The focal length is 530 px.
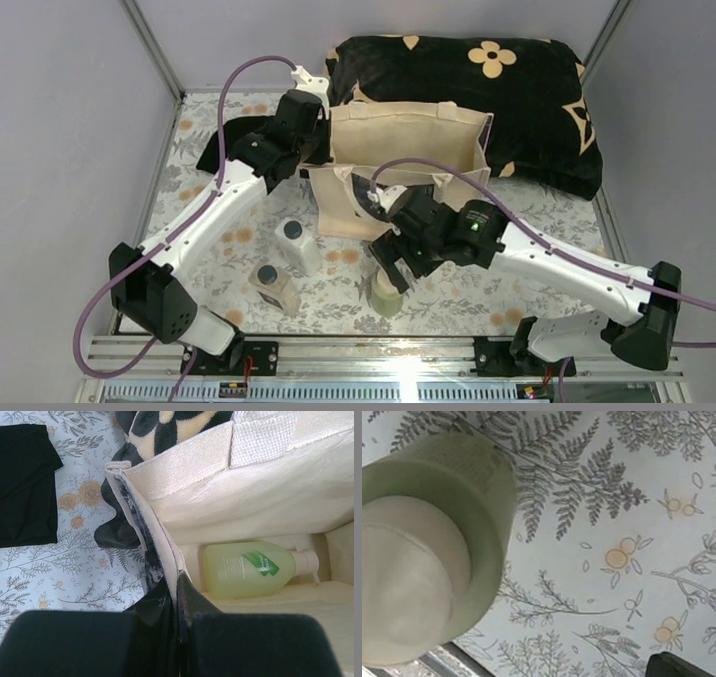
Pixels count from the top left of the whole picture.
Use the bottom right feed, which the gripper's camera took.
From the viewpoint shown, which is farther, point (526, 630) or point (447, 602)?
point (526, 630)

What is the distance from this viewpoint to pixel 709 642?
0.32 meters

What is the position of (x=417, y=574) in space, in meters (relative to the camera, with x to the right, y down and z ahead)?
(-0.034, 0.009, 0.145)

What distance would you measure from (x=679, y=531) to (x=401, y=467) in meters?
0.18

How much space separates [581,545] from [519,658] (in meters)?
0.08

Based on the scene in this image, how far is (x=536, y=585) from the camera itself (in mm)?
313

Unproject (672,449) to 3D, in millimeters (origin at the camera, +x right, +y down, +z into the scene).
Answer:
(71, -50, 292)

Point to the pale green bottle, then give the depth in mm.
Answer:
[410,557], 144 mm

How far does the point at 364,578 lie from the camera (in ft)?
0.47

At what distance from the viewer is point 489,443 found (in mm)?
290

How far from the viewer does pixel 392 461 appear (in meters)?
0.17

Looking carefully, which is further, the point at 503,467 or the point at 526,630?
the point at 526,630

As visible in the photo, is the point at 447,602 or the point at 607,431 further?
the point at 607,431

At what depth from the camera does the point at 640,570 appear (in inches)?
12.23

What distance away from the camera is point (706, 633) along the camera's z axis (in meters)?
0.32

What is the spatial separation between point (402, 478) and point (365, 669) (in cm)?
20.0

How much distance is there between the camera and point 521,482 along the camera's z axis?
29.7cm

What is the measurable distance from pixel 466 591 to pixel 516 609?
148mm
